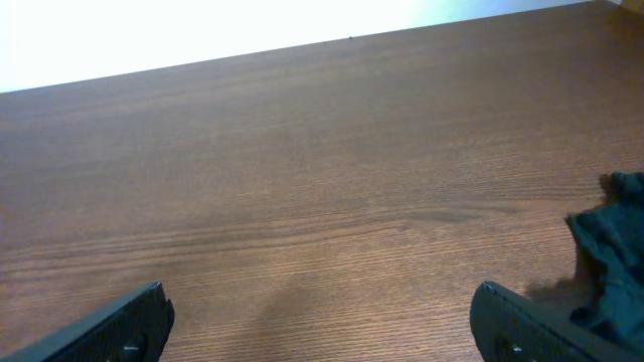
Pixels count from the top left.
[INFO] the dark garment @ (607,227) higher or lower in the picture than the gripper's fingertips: higher
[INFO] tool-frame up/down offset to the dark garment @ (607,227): down: 60 millimeters
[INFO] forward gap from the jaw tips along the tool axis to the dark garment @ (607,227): 132 millimeters
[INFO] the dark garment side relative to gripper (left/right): right
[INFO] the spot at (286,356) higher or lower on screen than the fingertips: lower
